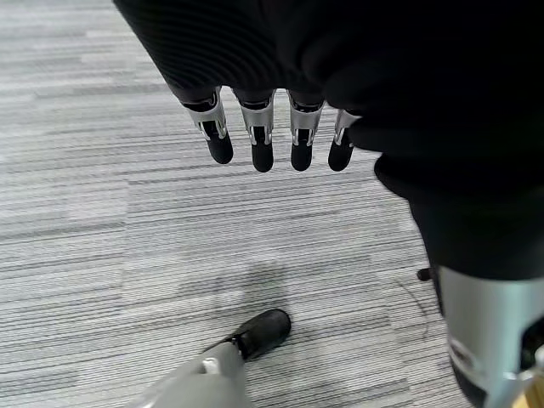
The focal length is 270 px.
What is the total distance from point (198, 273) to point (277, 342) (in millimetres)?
209

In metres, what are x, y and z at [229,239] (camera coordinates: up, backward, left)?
(-0.044, -0.582, 0.105)

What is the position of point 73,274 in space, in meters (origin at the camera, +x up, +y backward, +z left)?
(-0.110, -0.526, 0.403)

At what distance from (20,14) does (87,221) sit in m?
0.79

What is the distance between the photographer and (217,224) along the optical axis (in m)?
0.59

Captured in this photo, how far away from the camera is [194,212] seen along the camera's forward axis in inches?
23.49

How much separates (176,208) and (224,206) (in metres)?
0.11

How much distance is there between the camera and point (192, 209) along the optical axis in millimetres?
599

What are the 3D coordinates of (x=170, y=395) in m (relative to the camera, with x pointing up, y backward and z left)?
(-0.152, -0.230, 0.093)

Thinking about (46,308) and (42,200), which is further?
(42,200)

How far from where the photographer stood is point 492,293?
6.7 centimetres

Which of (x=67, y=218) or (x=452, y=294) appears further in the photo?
(x=67, y=218)

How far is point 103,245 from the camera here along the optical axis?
0.55 meters

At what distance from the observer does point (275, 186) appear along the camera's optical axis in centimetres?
64.4

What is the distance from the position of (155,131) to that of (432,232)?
2.393 ft

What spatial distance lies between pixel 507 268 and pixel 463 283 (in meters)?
0.01

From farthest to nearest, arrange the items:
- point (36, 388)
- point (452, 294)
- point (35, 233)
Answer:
point (35, 233), point (36, 388), point (452, 294)

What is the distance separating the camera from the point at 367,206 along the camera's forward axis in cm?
64.4

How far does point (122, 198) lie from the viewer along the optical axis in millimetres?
593

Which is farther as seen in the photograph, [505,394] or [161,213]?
[161,213]

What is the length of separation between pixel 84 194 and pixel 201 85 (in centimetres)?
63.9

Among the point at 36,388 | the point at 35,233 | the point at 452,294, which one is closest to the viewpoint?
the point at 452,294

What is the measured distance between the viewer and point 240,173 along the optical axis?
647mm
